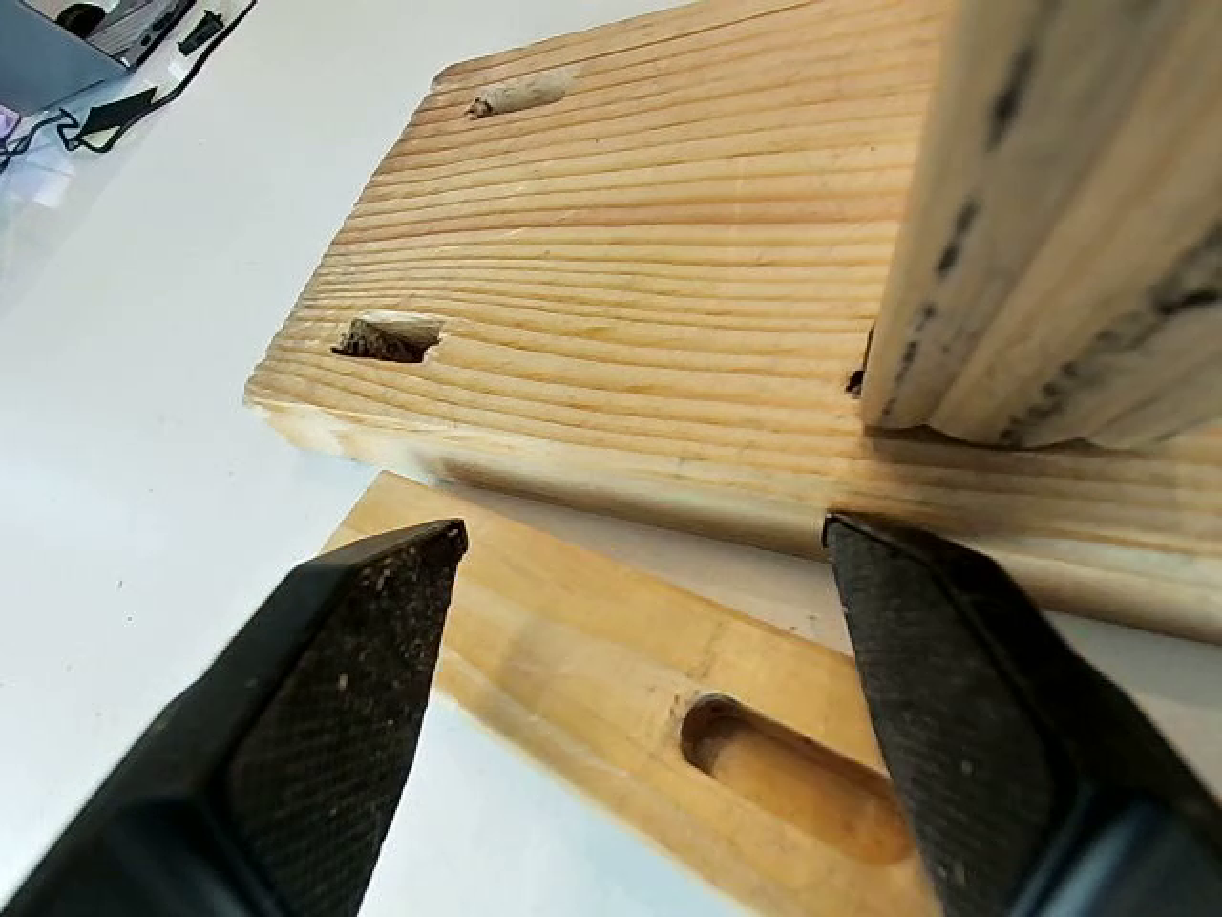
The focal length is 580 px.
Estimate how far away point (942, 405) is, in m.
0.079
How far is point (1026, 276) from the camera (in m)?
0.055
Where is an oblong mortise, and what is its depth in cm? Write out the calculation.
Location: (793, 767)
Endpoints: (780, 817), (820, 743)
Apparent size = sqrt((820 - 780)^2 + (817 - 743)^2) = 84 px
Physical size: about 1.3 cm
Distance = focal length * physical size / apparent size = 580 * 1.3 / 84 = 9.0 cm
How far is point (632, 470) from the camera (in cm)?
11.0
